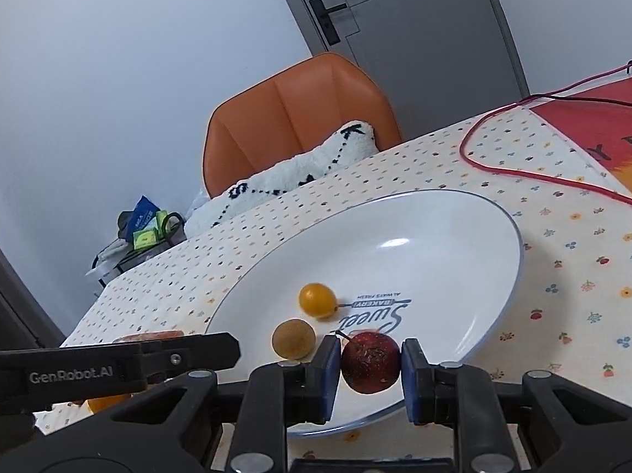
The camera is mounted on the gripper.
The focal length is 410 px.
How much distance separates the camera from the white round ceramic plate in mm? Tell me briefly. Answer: Somewhere near 272 millimetres.
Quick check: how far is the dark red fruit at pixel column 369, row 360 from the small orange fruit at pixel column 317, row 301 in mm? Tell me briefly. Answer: Straight line: 146 millimetres.
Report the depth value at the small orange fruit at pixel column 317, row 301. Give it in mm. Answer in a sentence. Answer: The camera is 265 millimetres from the small orange fruit at pixel column 317, row 301.
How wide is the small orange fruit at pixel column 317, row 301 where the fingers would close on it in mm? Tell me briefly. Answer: About 25 millimetres across.
